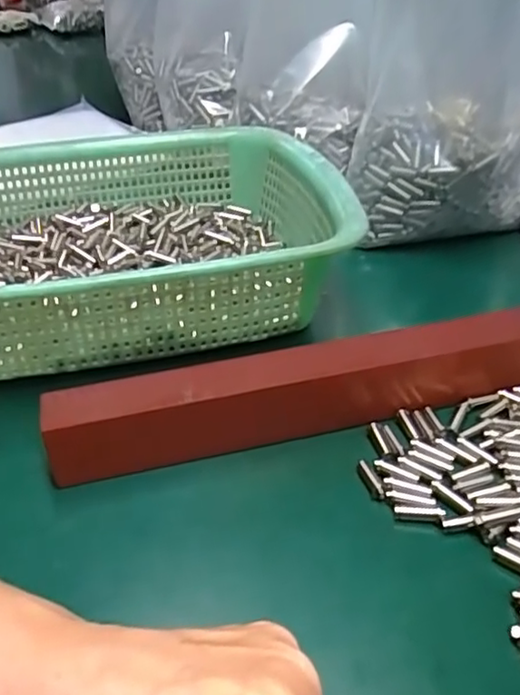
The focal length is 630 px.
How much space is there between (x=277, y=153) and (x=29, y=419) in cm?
26.7

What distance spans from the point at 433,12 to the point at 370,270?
18.9 cm

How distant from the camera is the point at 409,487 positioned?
0.949ft

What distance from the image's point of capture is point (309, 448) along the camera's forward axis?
32.0 centimetres

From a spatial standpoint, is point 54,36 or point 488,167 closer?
point 488,167

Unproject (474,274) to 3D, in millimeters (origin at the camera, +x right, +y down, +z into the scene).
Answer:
(166, -56, 492)

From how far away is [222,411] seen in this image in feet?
0.969

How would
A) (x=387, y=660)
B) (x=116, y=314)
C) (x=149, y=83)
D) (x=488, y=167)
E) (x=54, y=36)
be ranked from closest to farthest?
(x=387, y=660), (x=116, y=314), (x=488, y=167), (x=149, y=83), (x=54, y=36)

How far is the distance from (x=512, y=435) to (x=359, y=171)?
242mm

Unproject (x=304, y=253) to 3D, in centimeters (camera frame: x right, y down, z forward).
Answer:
(2.3, -4.8, 32.5)

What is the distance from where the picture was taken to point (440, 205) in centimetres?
45.2

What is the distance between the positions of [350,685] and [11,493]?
17.0 cm

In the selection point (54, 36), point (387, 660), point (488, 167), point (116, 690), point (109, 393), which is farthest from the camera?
point (54, 36)

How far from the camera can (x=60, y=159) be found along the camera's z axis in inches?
18.72

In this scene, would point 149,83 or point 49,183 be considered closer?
point 49,183

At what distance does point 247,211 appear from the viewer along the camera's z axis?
507 mm

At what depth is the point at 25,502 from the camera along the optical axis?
290mm

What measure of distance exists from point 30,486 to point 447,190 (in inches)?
13.05

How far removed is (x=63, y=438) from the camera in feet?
0.911

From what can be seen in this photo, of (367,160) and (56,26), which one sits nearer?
(367,160)

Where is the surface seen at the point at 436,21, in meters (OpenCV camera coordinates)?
(0.127, -0.235, 0.452)

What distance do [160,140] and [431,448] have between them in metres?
0.313

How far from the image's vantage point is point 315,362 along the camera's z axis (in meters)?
0.309
